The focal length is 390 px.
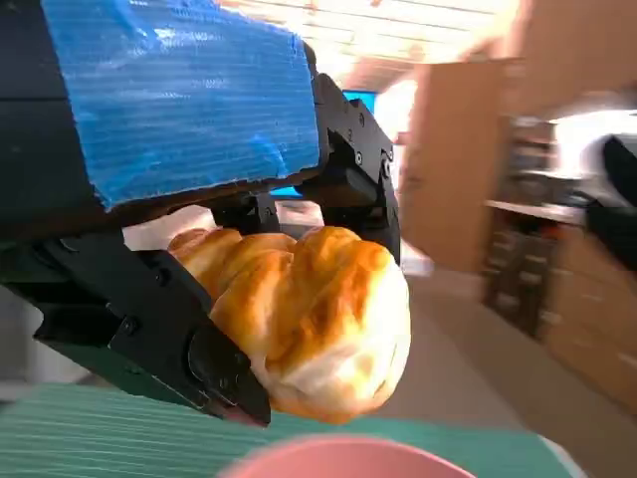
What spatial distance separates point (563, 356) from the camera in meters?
2.17

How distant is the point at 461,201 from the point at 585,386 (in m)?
1.96

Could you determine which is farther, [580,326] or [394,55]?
[394,55]

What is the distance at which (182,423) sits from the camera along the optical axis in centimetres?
39.3

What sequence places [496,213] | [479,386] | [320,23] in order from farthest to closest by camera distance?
[320,23] → [496,213] → [479,386]

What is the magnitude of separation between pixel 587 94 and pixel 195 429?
269.2 cm

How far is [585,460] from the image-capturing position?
1443mm

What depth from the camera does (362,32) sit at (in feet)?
16.39

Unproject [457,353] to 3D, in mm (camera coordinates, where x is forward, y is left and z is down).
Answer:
(2203, -793, 632)

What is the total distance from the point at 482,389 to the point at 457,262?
1935 millimetres

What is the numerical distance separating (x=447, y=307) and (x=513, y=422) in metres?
1.38

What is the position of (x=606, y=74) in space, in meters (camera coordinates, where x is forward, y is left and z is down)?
(2.099, -1.571, -0.908)

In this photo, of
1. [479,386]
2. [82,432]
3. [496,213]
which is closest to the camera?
[82,432]

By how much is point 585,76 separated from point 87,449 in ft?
9.32

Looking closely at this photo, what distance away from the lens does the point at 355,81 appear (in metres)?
5.13

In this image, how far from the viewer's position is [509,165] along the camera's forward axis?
3451mm

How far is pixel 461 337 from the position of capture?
243.4cm

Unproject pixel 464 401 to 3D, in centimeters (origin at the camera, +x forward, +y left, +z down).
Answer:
(173.2, -65.6, 71.6)

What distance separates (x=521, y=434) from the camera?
0.44 metres

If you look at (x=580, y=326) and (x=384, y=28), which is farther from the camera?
(x=384, y=28)

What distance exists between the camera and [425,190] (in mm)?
3621

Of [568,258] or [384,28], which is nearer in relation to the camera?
[568,258]

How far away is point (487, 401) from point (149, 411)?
172.9cm
